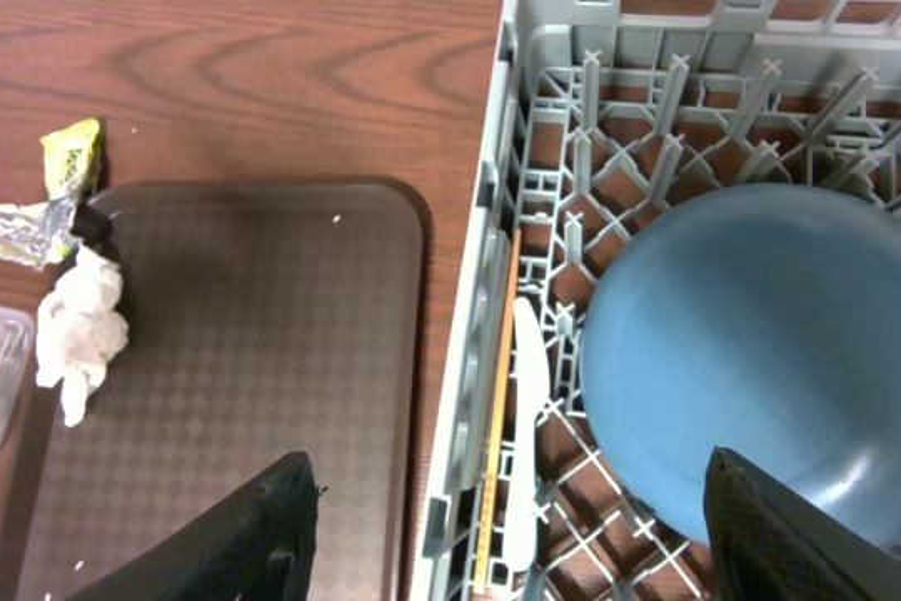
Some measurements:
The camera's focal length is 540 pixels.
gap fingertips the blue plate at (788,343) (centimetres) ... 18.8
gap fingertips the dark brown serving tray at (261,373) (centimetres) ... 36.0
